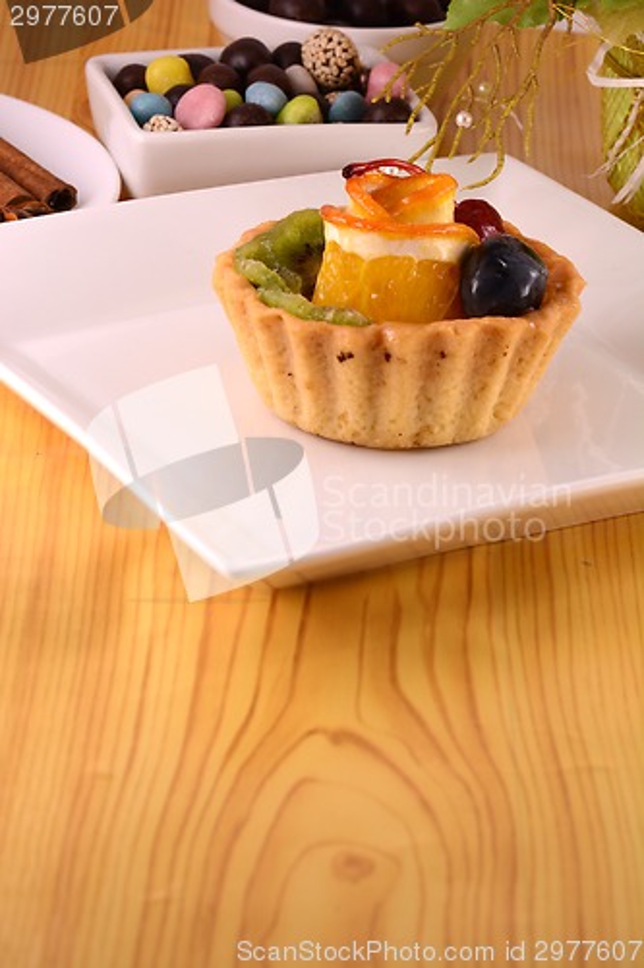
true width of the orange fruit slice near (395,248) - 3.5 centimeters
required jaw opening for the fruit tart - 7.7 centimeters
proximity winner the white ceramic bowl near (233,144) vs the fruit tart - the fruit tart
